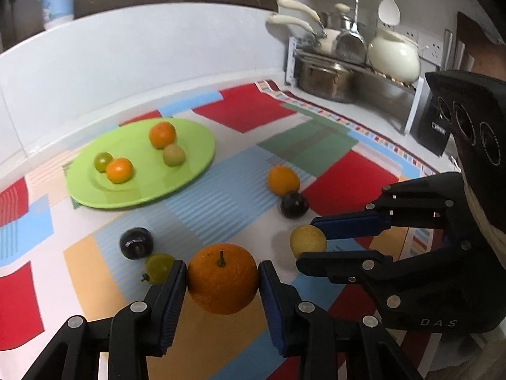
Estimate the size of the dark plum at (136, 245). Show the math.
True size ≈ 2.7 cm
Edges: (133, 227), (139, 259)
Apparent size = √((139 - 133)² + (259 - 227)²) = 33 px
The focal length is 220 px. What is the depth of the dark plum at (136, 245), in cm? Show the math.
Depth = focal length · true size / apparent size = 220 · 2.7 / 33 = 18.0 cm
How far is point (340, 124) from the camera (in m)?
0.389
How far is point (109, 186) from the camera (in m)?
0.249
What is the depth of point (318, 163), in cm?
28.2
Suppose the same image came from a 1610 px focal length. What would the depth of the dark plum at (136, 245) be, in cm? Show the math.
Depth = focal length · true size / apparent size = 1610 · 2.7 / 33 = 131.7 cm
